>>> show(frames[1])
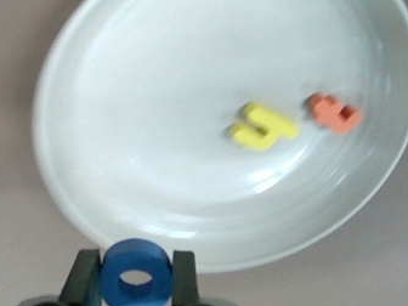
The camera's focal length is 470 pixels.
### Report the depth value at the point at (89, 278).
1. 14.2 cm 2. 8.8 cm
1

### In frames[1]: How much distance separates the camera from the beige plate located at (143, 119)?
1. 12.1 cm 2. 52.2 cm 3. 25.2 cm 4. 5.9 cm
3

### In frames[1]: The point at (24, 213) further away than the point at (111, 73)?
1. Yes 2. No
1

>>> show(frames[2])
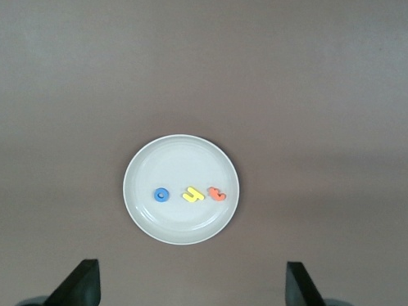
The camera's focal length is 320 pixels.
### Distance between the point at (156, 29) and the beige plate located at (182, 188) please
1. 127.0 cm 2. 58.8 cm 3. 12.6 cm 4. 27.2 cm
4

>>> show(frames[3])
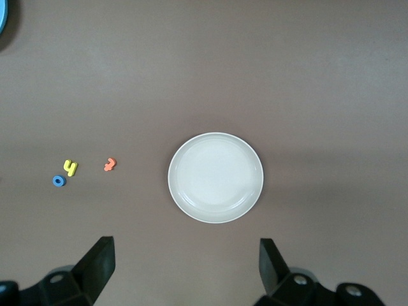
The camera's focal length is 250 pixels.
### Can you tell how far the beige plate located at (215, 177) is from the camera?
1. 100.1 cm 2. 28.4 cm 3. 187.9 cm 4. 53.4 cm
4

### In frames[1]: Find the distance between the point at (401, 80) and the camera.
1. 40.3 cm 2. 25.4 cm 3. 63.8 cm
2

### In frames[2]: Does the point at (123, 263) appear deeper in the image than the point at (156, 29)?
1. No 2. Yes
2

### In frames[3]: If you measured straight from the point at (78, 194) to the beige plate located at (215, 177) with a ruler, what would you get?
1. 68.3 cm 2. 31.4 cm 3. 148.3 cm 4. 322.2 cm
2

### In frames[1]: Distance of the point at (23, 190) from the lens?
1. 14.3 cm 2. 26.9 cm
2

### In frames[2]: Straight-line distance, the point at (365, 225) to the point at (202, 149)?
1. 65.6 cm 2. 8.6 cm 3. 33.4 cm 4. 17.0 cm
3

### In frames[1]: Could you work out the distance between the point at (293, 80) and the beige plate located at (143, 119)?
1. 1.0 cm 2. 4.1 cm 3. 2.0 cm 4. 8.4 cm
4

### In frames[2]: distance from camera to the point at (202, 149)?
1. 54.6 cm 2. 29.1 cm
1

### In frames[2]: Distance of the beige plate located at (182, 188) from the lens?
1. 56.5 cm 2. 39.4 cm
1

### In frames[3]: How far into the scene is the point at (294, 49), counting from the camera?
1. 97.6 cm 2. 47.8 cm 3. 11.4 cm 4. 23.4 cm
2

